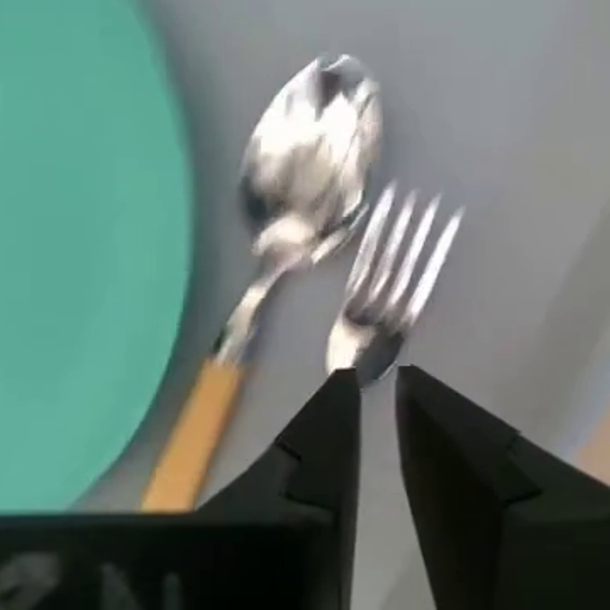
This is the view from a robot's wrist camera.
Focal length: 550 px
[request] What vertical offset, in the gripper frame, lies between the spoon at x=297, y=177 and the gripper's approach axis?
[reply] 3.4 cm up.
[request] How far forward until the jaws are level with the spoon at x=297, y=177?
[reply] 7.2 cm.
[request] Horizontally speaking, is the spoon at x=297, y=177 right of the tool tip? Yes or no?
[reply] No.
